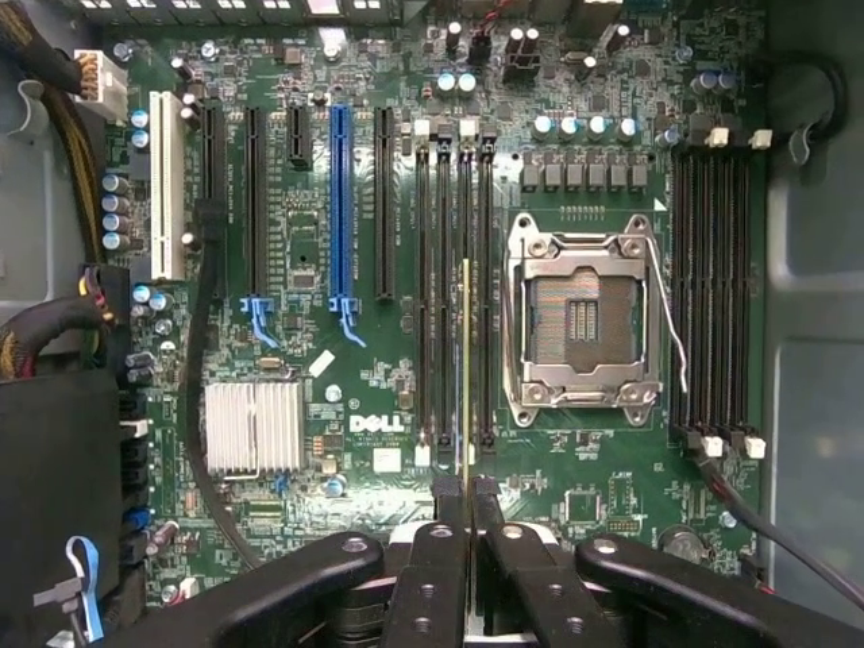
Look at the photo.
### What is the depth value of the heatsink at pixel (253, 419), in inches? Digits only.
10

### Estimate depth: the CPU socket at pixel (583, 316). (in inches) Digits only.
10

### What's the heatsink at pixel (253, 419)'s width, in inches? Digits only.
2

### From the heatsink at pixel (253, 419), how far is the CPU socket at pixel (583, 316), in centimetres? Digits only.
17

